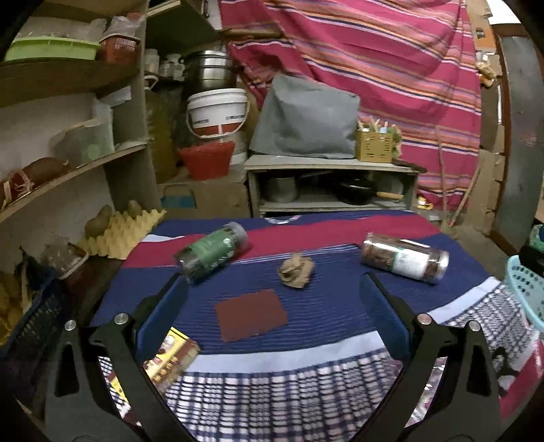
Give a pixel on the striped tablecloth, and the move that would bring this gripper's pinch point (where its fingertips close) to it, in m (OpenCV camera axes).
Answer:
(306, 354), offset (0.039, 0.121, 0.069)

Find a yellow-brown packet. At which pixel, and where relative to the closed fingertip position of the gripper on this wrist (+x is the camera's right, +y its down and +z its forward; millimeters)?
[170, 354], offset (-113, 118, 47)

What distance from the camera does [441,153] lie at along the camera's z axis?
3.506 feet

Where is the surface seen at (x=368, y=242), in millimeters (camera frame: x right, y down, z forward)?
(156, 42, 316)

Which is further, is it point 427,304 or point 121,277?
point 121,277

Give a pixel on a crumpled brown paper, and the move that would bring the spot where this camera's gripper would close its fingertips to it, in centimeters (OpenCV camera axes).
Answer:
(296,270), offset (3.4, 4.1, 15.9)

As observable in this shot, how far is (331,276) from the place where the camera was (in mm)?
315

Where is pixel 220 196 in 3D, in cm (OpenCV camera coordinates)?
(-17.8, -7.0, 71.4)

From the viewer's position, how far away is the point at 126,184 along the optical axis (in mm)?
682

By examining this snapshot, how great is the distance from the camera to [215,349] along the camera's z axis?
20.8cm

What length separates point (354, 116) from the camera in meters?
0.753

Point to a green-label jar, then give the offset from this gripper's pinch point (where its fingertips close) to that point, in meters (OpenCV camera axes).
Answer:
[213, 250], offset (-0.095, 0.019, 0.196)

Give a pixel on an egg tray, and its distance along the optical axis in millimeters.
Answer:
[116, 234], 568 millimeters

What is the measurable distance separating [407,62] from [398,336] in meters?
1.463

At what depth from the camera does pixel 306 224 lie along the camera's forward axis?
17.54 inches

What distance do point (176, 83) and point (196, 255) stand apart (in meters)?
1.036

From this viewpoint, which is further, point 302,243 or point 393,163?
point 393,163

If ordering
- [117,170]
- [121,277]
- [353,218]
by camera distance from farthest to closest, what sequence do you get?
[117,170] → [353,218] → [121,277]

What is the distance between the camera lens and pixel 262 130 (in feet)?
3.024

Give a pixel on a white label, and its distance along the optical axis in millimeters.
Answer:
[405,260], 273 millimeters

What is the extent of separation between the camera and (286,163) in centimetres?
79.7

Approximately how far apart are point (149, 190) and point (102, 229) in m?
0.236

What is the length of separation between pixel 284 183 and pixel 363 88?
73.4 centimetres
